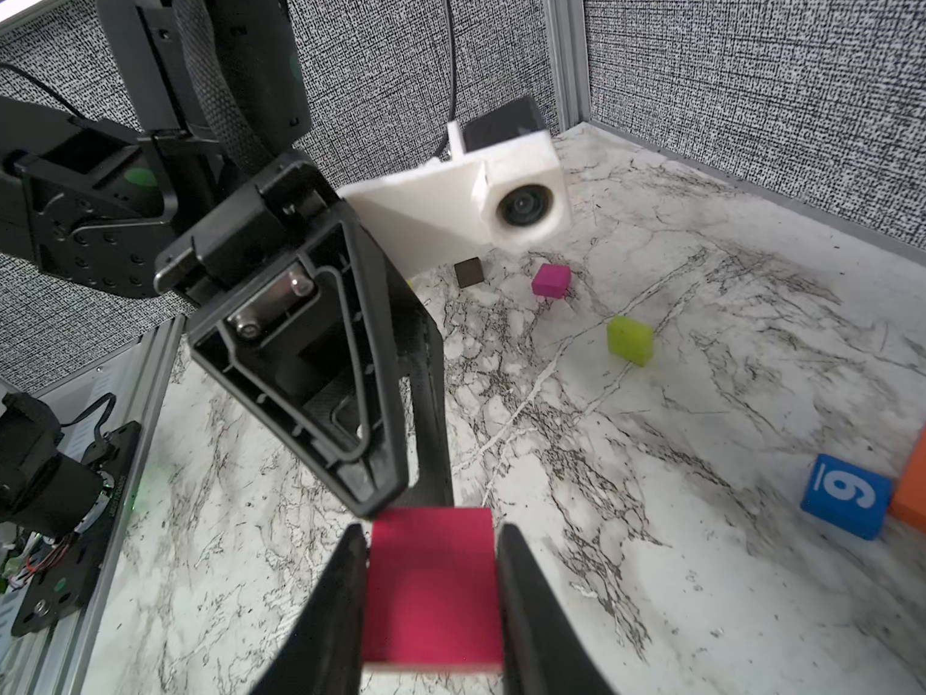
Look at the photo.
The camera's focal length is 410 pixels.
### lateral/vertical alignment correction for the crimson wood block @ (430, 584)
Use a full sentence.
The planar move that aligns the end effector with the crimson wood block @ (430, 584) is 0.000m left and 0.003m down.

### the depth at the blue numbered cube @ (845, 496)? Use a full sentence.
Judging by eye, the blue numbered cube @ (845, 496) is 0.219m from the camera.

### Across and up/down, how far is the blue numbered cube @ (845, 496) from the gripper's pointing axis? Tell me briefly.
It's 0.223m right and 0.093m down in the gripper's frame.

